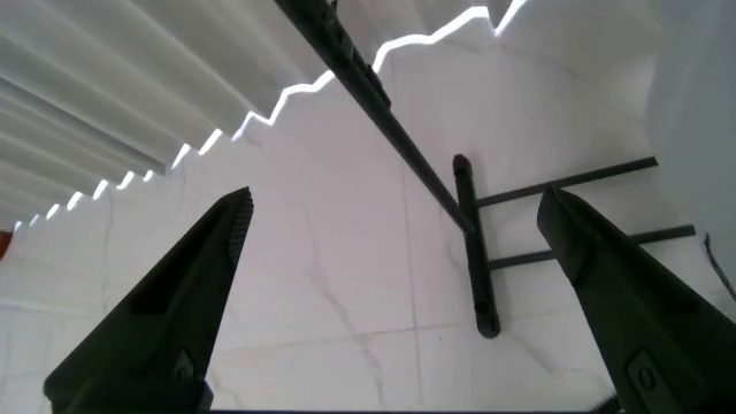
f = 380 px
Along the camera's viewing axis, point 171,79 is 116.1 centimeters out.
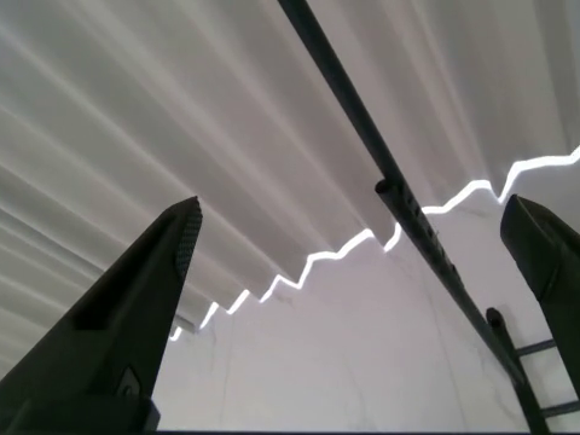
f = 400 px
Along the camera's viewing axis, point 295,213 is 135.3 centimeters out.
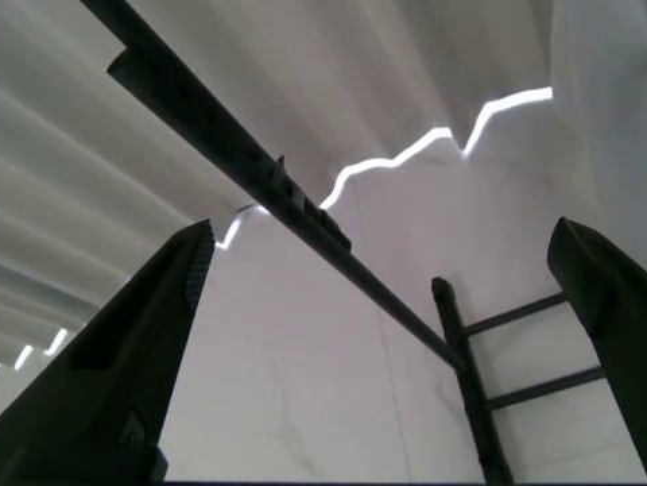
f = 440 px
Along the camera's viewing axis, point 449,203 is 101.7 centimeters out.
